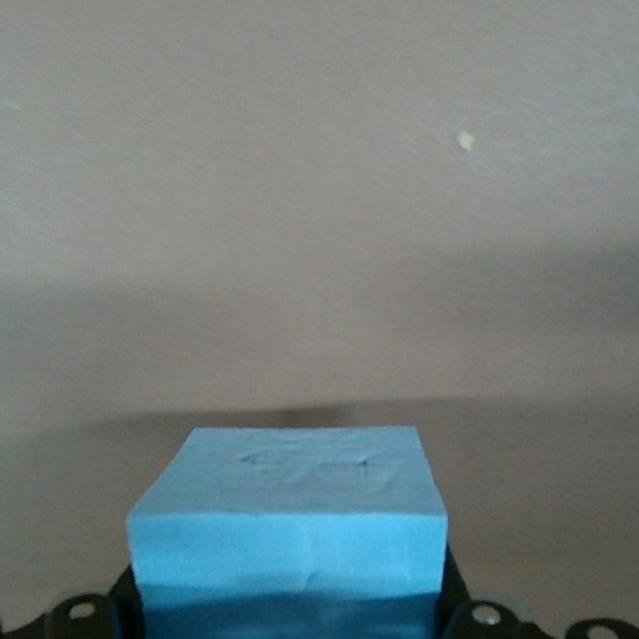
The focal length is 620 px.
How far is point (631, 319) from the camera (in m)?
0.218
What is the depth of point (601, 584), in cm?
23.3
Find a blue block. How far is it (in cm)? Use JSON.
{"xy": [287, 548], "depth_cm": 11.7}
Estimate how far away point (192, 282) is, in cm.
20.9
